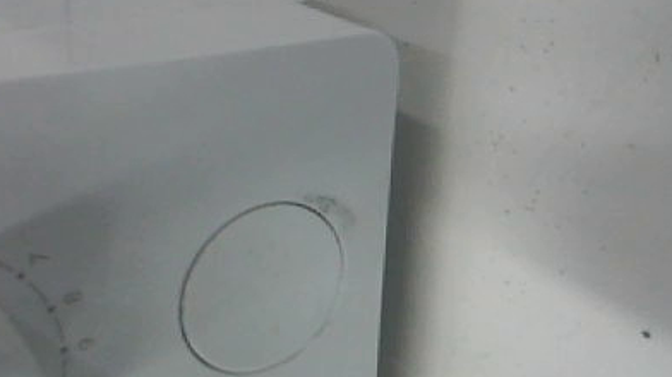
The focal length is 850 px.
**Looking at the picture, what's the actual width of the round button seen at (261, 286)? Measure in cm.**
3.4 cm

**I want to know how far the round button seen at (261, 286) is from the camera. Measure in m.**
0.152 m

